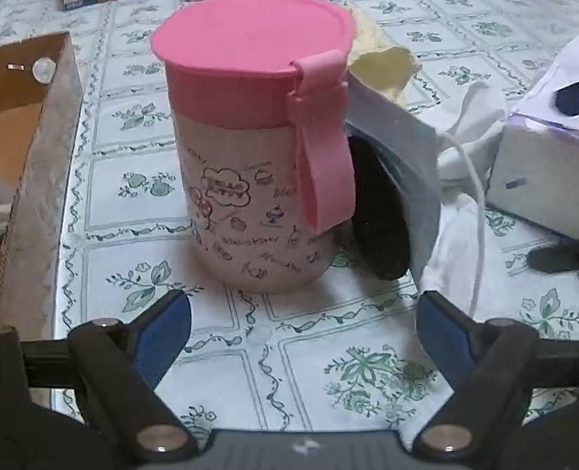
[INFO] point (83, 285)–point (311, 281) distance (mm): 130
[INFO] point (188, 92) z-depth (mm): 188
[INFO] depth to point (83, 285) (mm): 261
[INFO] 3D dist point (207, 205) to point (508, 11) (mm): 535
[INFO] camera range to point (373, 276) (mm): 270
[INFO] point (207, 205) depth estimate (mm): 231
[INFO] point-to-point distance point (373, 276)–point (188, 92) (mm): 145
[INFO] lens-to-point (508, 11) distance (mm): 548
